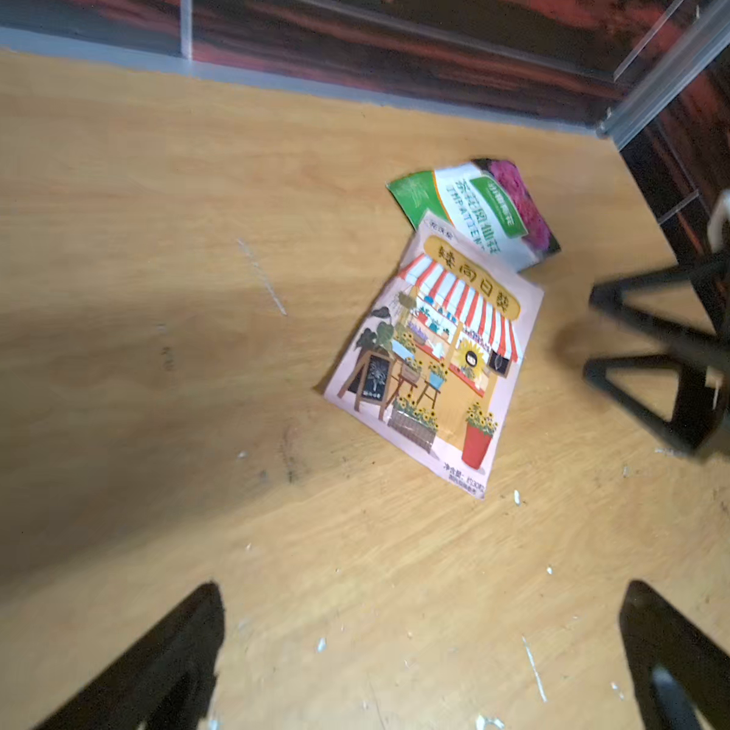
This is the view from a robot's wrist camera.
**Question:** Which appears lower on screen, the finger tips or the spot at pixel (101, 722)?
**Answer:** the spot at pixel (101, 722)

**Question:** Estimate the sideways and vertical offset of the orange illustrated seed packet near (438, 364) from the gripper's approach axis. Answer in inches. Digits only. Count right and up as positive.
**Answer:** [0.6, -1.3]

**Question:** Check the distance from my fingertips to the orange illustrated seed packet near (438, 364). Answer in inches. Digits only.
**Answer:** 7.3

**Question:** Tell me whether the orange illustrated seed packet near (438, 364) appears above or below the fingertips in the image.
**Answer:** above

